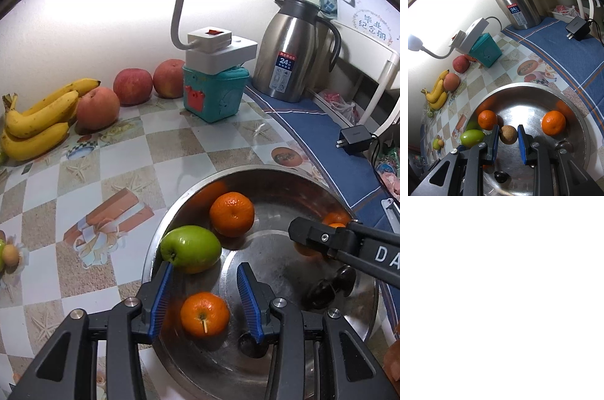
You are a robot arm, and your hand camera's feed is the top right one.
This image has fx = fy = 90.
1. Could you estimate how far the brown fruit @ (508, 135) is from the camera, in cm? A rough figure will do.
approximately 11 centimetres
2. Is distance camera to point (537, 126) smaller than 30 centimetres? True or false?
true
3. Estimate how far from the lens point (469, 132) is. I need it in cm. A rough figure will do.
approximately 17 centimetres
